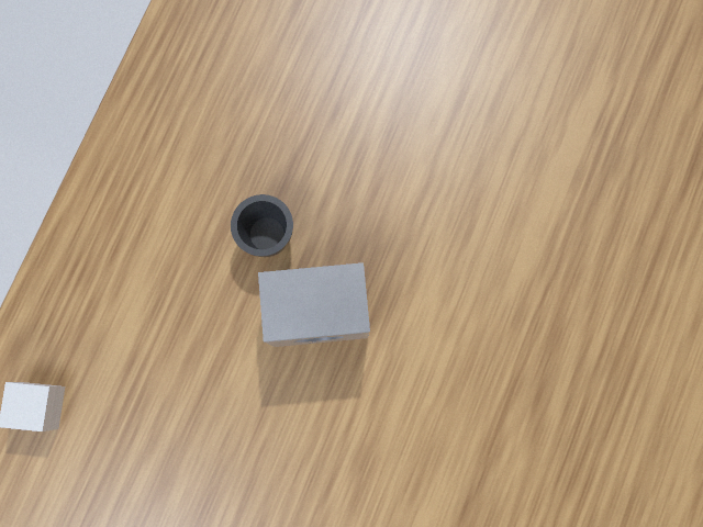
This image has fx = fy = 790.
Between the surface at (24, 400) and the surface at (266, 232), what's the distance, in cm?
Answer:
~21.0 centimeters
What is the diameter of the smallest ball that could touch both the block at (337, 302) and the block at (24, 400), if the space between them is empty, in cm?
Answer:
~15.9 centimeters
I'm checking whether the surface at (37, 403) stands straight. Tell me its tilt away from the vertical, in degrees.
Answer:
~90 degrees
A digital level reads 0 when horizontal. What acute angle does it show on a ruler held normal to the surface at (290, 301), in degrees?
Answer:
~90 degrees
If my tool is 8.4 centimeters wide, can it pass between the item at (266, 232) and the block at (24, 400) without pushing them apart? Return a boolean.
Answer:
true
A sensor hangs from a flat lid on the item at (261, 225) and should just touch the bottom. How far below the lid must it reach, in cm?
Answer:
~3.5 centimeters
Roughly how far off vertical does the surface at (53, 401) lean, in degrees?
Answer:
~0 degrees
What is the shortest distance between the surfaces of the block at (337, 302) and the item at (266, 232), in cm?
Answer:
~1.6 centimeters
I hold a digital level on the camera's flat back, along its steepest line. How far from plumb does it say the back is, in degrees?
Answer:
~81 degrees
